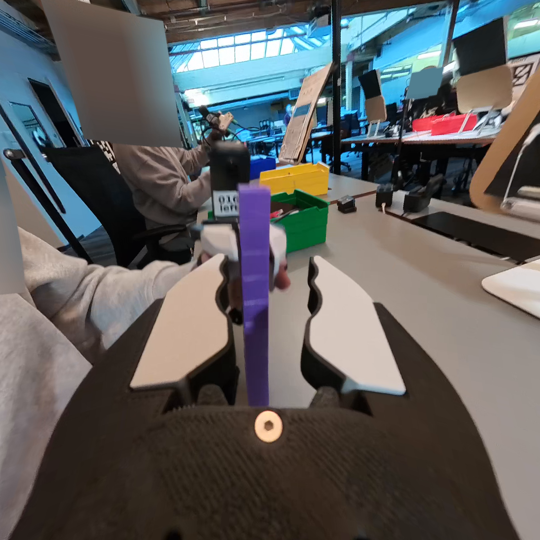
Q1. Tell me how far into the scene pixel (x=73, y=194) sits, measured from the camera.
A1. about 145.1 in

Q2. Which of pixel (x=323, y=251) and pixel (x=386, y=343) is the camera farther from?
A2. pixel (x=323, y=251)

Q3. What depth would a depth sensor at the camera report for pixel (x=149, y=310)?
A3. about 3.4 in

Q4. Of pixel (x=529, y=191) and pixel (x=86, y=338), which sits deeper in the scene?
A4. pixel (x=86, y=338)

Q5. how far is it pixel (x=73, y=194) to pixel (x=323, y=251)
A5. about 185.6 in

